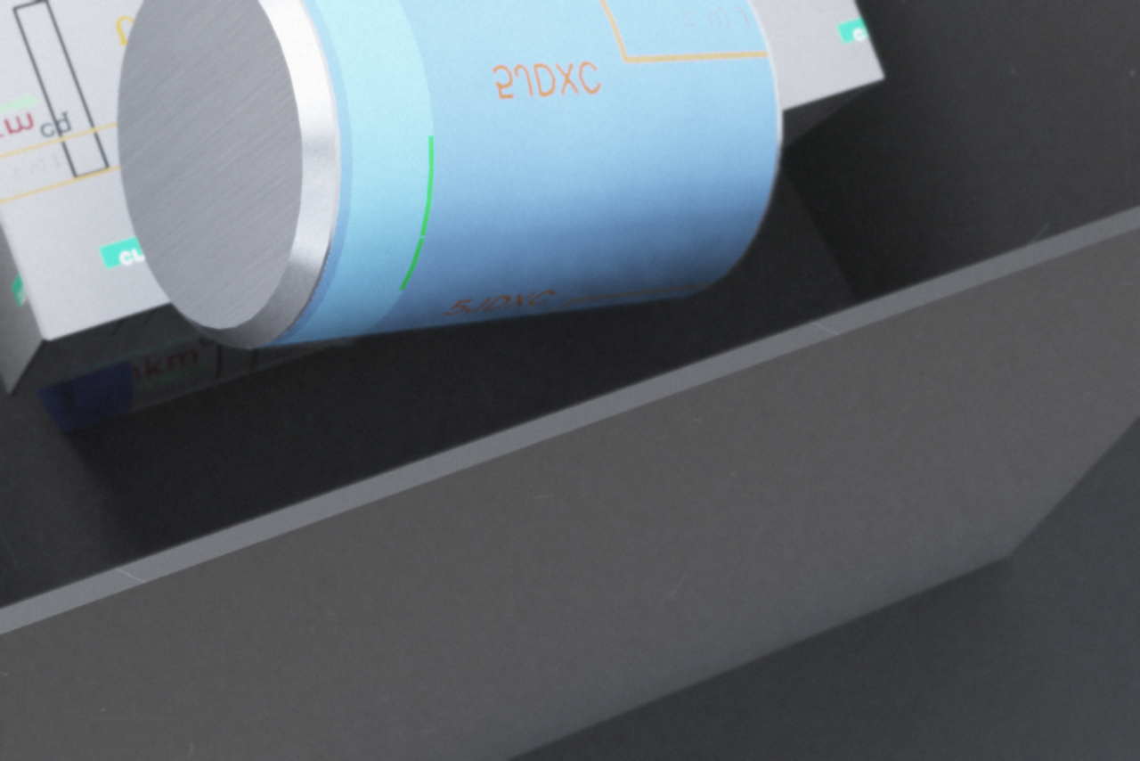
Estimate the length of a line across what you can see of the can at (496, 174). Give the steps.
True size ≈ 12.5 cm
Edges: (120, 174), (776, 174)
Size in the image = 776 - 120 = 656 px
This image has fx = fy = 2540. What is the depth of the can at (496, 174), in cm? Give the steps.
Distance = focal length × true size / size in the image = 2540 × 12.5 / 656 = 48.4 cm
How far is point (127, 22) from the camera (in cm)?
52.9
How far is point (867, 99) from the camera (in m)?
0.682
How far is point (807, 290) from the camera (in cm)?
72.0
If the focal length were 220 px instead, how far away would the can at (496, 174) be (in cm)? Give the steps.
Distance = focal length × true size / size in the image = 220 × 12.5 / 656 = 4.2 cm
